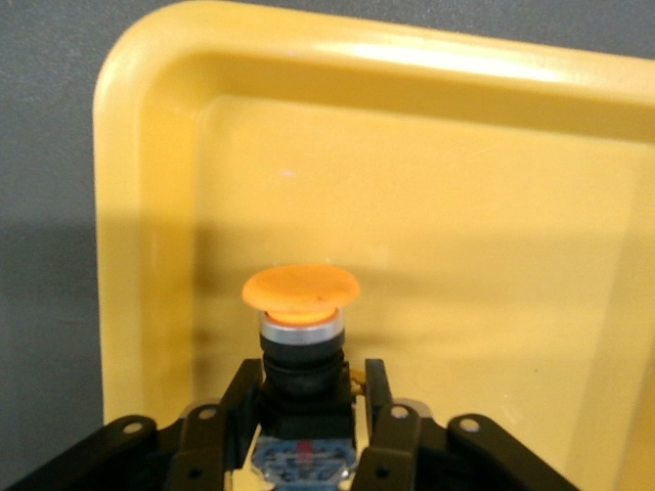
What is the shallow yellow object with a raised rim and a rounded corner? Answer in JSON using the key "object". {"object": "tray"}
Q: distance between the spot at pixel (618, 180) and the yellow button at (299, 308), in centimeters? 15
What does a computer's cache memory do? It keeps frequently used data close to the processor so it can be reached faster.
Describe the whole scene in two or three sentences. A yellow plastic tray with raised, rounded edges lies on a dark grey surface. In front of it, a black gripper holds a push-button-like part with an orange mushroom-shaped top, a silver ring and a black body. A shadow falls across the lower part of the view.
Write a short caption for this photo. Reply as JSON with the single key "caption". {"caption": "A black gripper holding a round-topped part over a yellow tray"}
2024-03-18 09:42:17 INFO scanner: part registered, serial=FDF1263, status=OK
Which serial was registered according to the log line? FDF1263
Which has more distance from the camera: the yellow button at (299, 308) or the spot at pixel (635, 326)? spot at pixel (635, 326)
